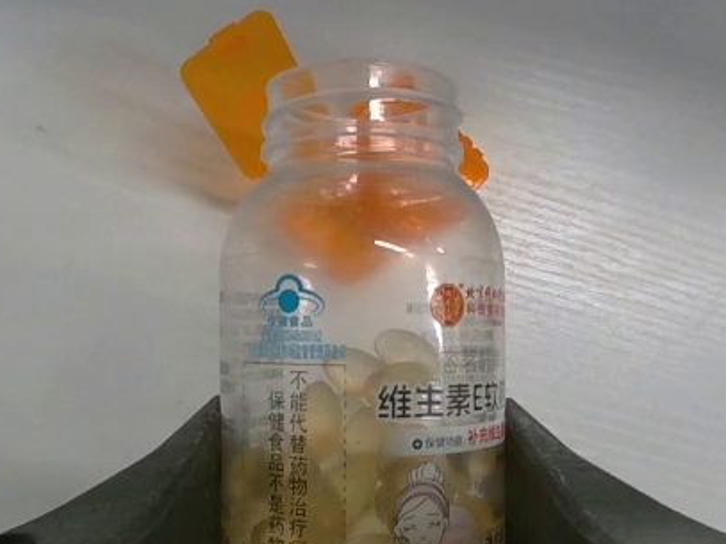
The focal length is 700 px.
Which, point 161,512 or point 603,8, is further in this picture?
point 603,8

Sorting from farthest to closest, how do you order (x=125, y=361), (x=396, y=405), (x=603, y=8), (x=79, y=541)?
(x=603, y=8), (x=125, y=361), (x=396, y=405), (x=79, y=541)

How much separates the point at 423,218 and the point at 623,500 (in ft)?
0.170

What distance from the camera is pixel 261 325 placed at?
112 millimetres

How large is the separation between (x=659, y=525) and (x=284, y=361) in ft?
0.191

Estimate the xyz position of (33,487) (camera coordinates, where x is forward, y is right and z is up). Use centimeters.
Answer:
(20.6, -9.9, -6.5)

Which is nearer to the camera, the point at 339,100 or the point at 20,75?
the point at 339,100

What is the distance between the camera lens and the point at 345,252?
109mm

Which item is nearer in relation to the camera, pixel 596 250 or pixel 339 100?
pixel 339 100

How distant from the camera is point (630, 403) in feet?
0.722

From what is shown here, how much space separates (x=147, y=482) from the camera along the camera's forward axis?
100 mm

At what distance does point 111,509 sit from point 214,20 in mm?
181

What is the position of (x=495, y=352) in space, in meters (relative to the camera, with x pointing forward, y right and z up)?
(0.118, 0.023, -0.014)

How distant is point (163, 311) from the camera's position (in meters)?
0.217

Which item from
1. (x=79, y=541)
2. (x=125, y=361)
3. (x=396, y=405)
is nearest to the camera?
(x=79, y=541)

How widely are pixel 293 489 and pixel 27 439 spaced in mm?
139

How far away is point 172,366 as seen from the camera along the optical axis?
214mm

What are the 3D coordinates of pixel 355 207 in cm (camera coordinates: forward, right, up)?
(11.2, -0.1, 1.0)

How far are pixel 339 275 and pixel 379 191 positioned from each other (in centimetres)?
1.6

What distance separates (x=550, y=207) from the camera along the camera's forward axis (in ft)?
0.750

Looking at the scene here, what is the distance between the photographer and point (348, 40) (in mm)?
234

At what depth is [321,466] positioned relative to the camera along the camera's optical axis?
0.104 metres

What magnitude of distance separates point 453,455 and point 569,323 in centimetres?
12.8
